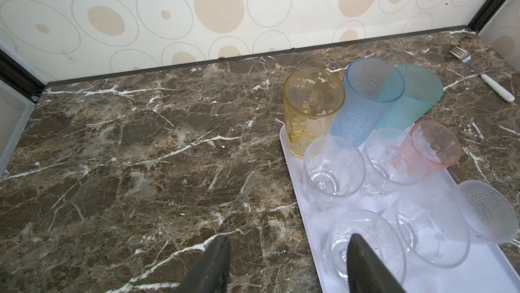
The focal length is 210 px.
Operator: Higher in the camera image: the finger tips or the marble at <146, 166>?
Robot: the marble at <146, 166>
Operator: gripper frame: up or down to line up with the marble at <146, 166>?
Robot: down
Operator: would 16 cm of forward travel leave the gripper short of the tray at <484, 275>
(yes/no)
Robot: no
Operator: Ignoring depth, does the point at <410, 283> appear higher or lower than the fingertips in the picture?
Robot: lower
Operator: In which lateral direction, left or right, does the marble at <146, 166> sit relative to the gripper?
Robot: left
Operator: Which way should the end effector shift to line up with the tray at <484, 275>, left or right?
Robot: right
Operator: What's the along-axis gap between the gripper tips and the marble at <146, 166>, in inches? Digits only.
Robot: 9.6
